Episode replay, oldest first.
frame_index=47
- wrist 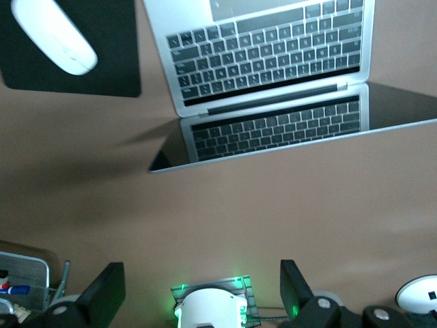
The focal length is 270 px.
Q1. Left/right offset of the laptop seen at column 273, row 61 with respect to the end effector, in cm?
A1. Right: 8.7 cm.

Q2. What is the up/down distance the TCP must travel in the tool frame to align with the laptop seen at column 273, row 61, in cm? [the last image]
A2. Up: 19.6 cm.

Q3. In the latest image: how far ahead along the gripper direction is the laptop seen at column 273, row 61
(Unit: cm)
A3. Roughly 24.2 cm.

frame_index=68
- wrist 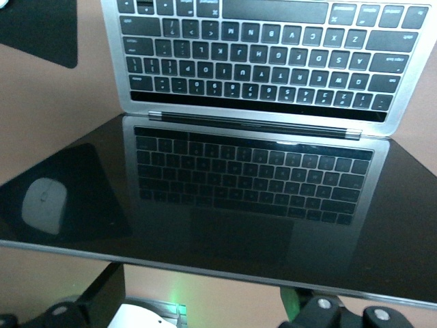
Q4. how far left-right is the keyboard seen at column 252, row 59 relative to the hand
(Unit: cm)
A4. Right: 4.1 cm.

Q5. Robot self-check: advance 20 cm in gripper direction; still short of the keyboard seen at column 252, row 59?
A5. No.

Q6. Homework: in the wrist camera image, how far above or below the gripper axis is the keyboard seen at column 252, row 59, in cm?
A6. Up: 15.8 cm.

